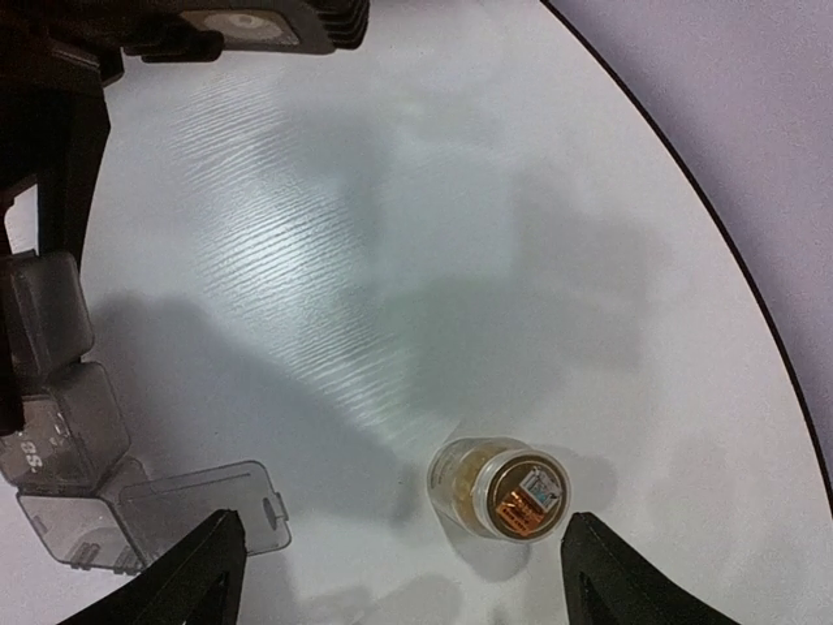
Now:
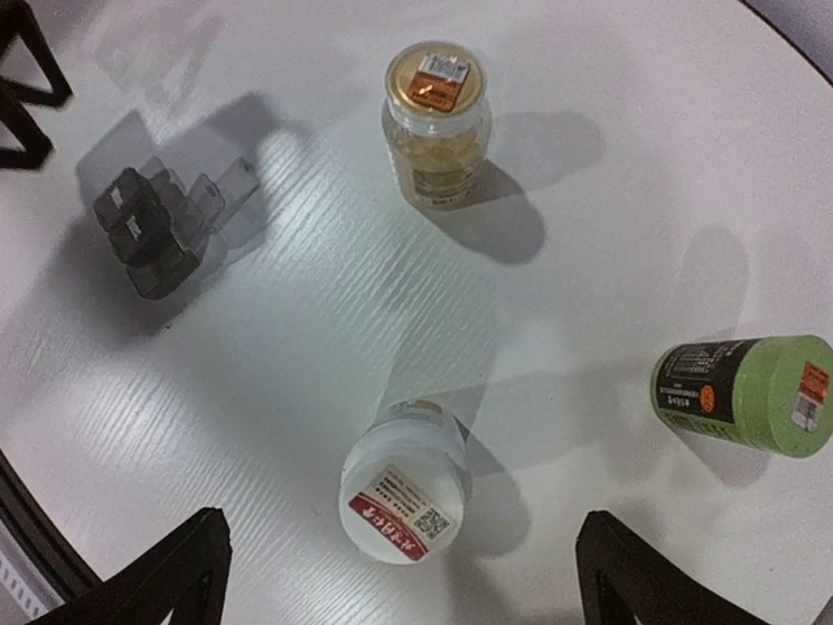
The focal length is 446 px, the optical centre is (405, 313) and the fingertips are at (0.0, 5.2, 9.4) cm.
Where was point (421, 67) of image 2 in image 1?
[523, 482]
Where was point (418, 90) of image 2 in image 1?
[506, 504]
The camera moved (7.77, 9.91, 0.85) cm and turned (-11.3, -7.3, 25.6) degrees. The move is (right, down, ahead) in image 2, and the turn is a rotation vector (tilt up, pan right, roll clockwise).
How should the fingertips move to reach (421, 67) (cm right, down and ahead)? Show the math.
Match in image 1: (523, 482)
Lens distortion: too large to triangulate
Depth ≈ 15.4 cm
Right of the camera ≈ 0.6 cm
Down from the camera ≈ -9.5 cm
Offset = (right, down, depth) - fingertips = (0.6, -9.5, 15.4) - (0.0, 5.2, 9.4) = (0.6, -14.7, 6.0) cm
Is that point where the fingertips would close? no
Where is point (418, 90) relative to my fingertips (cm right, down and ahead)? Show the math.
Match in image 1: (506, 504)
Lens distortion: too large to triangulate
Depth ≈ 15.3 cm
Right of the camera ≈ 0.5 cm
Down from the camera ≈ -8.3 cm
Offset = (right, down, depth) - fingertips = (0.5, -8.3, 15.3) - (0.0, 5.2, 9.4) = (0.5, -13.5, 5.9) cm
Is that point where the fingertips would close? no
